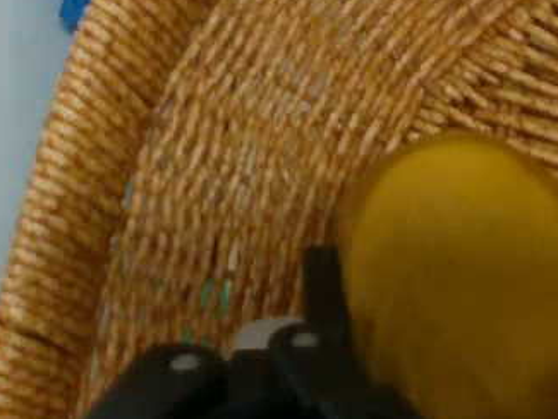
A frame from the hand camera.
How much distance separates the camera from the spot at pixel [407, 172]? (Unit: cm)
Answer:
~18 centimeters.
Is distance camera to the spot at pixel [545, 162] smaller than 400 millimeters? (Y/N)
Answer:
Y.
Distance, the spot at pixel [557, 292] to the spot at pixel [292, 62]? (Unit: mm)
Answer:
~94 millimeters.
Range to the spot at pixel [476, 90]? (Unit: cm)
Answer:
~24 centimeters.
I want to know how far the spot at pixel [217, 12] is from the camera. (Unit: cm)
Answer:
~21 centimeters.
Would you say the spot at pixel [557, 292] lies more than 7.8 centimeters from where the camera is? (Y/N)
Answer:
Y.
